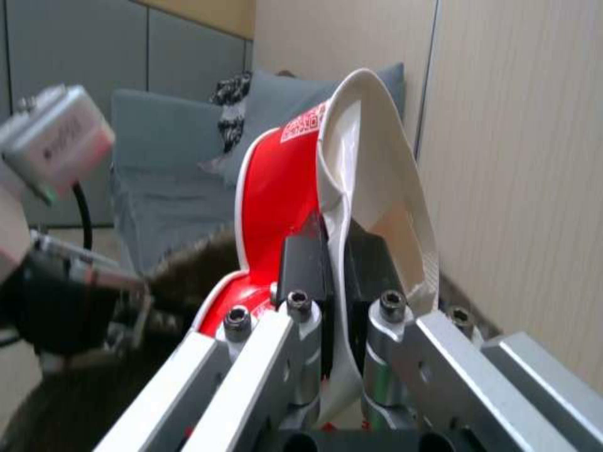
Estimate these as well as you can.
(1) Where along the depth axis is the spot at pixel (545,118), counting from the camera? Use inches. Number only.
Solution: 27.0
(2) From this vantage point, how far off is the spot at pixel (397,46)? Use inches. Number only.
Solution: 39.5
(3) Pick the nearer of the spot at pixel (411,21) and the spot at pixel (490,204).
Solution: spot at pixel (490,204)
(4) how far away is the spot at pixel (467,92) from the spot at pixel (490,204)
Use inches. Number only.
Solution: 9.3
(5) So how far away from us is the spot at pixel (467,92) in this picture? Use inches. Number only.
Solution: 32.5
